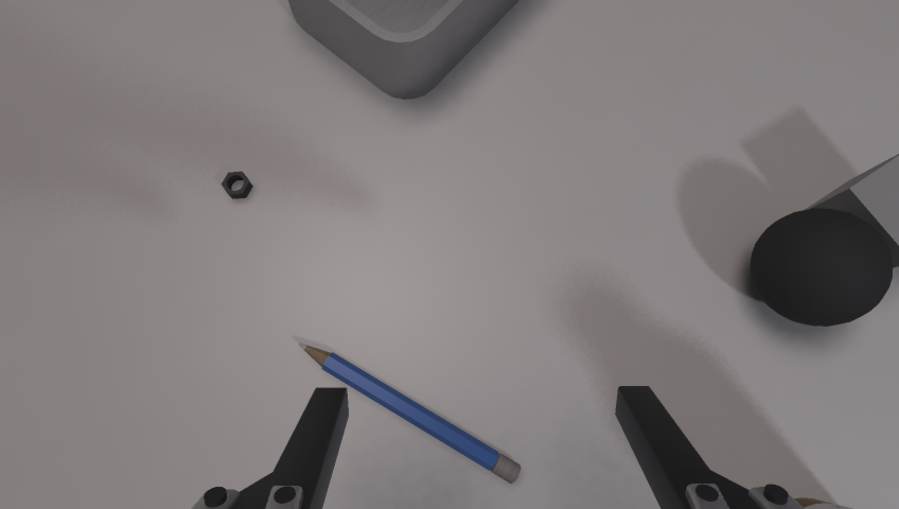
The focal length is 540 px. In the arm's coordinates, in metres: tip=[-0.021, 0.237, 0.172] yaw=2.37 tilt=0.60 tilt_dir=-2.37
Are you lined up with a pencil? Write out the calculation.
Pencil: at (416, 414)
Spot straight below the gripper: (464, 401)
Gap right in the picture ≈ -0.023 m
Gap up in the picture ≈ -0.006 m
Picture right, in the arm's axes = (cos(yaw), sin(yaw)) = (cos(2.37), sin(2.37)) = (-0.717, 0.697)
Picture up, in the arm's axes = (-sin(yaw), cos(yaw)) = (-0.697, -0.717)
Move = gap right · picture right + gap up · picture up = -0.023 · (-0.717, 0.697) + (-0.006) · (-0.697, -0.717) = (0.021, -0.012) m
Target = tip + move = (-0.021, 0.237) + (0.021, -0.012) = (0.000, 0.225) m
Distance to move = √(0.021² + (-0.012)²) = 0.024 m
Lined up (within 0.02 m)? 0.024 ≥ 0.02, so no
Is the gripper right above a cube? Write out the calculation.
Cube: at (871, 200)
Spot straight below the gripper: (464, 401)
Gap right in the picture ≈ 0.191 m
Gap up in the picture ≈ 0.091 m
Picture right, in the arm's axes = (cos(yaw), sin(yaw)) = (cos(2.37), sin(2.37)) = (-0.717, 0.697)
Picture up, in the arm's axes = (-sin(yaw), cos(yaw)) = (-0.697, -0.717)
Move = gap right · picture right + gap up · picture up = 0.191 · (-0.717, 0.697) + 0.091 · (-0.697, -0.717) = (-0.200, 0.068) m
Target = tip + move = (-0.021, 0.237) + (-0.200, 0.068) = (-0.221, 0.305) m
Distance to move = √((-0.200)² + 0.068²) = 0.211 m
Lined up (within 0.02 m)? 0.211 ≥ 0.02, so no
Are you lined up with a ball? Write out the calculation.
Ball: at (821, 267)
Spot straight below the gripper: (464, 401)
Gap right in the picture ≈ 0.154 m
Gap up in the picture ≈ 0.057 m
Picture right, in the arm's axes = (cos(yaw), sin(yaw)) = (cos(2.37), sin(2.37)) = (-0.717, 0.697)
Picture up, in the arm's axes = (-sin(yaw), cos(yaw)) = (-0.697, -0.717)
Move = gap right · picture right + gap up · picture up = 0.154 · (-0.717, 0.697) + 0.057 · (-0.697, -0.717) = (-0.150, 0.066) m
Target = tip + move = (-0.021, 0.237) + (-0.150, 0.066) = (-0.171, 0.303) m
Distance to move = √((-0.150)² + 0.066²) = 0.164 m
Lined up (within 0.02 m)? 0.164 ≥ 0.02, so no
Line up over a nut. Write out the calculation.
Nut: at (232, 179)
Spot straight below the gripper: (464, 401)
Gap right in the picture ≈ -0.124 m
Gap up in the picture ≈ 0.116 m
Picture right, in the arm's axes = (cos(yaw), sin(yaw)) = (cos(2.37), sin(2.37)) = (-0.717, 0.697)
Picture up, in the arm's axes = (-sin(yaw), cos(yaw)) = (-0.697, -0.717)
Move = gap right · picture right + gap up · picture up = -0.124 · (-0.717, 0.697) + 0.116 · (-0.697, -0.717) = (0.008, -0.170) m
Target = tip + move = (-0.021, 0.237) + (0.008, -0.170) = (-0.013, 0.067) m
Distance to move = √(0.008² + (-0.170)²) = 0.170 m
Lined up already (within 0.02 m)? 0.170 ≥ 0.02, so no
